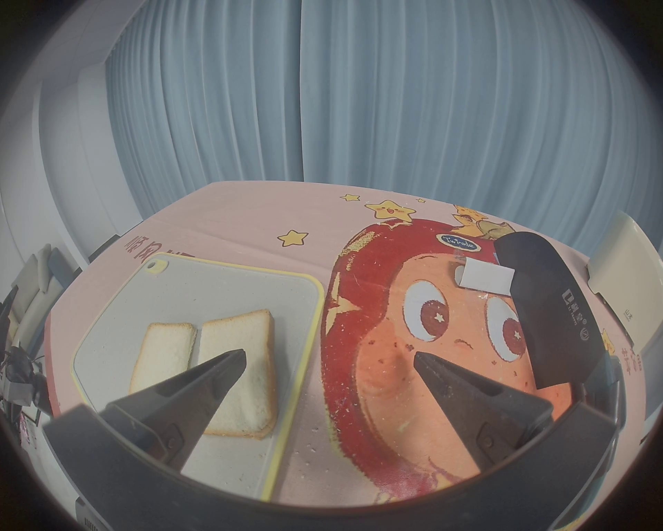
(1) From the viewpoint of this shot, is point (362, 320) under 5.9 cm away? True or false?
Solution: False
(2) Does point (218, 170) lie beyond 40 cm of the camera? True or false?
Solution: True
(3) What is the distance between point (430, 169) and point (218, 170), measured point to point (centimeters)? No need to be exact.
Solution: Approx. 129 cm
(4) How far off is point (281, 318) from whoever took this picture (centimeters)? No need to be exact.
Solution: Approx. 13 cm
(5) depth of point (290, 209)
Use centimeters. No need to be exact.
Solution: Approx. 28 cm
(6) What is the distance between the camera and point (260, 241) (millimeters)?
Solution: Approx. 213 mm
